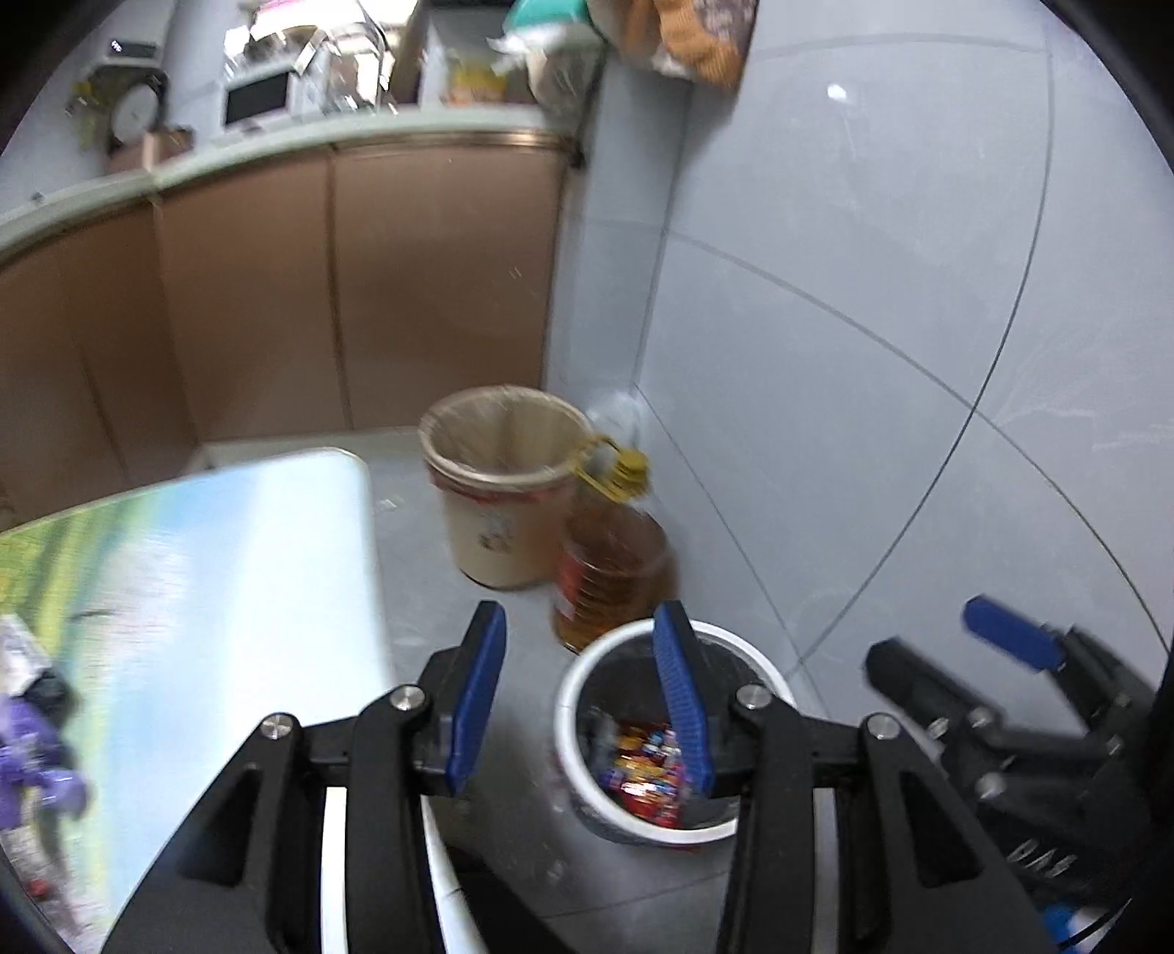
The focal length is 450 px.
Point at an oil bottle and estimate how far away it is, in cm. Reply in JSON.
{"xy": [613, 561], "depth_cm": 60.3}
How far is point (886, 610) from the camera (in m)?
0.30
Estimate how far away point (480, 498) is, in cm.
63.4
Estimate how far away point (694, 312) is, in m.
0.60
